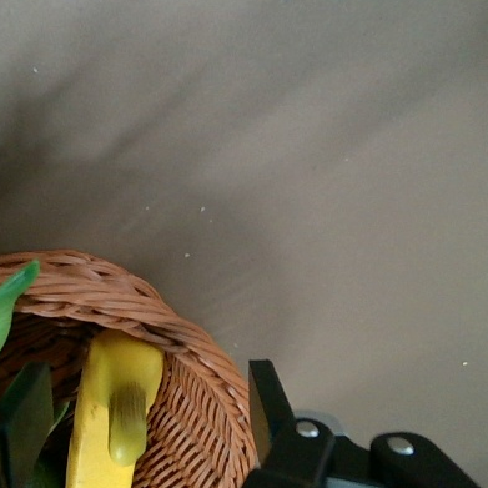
the yellow banana from gripper fingertips ... 3.5 cm
the oval basket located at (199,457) from gripper fingertips ... 14.6 cm
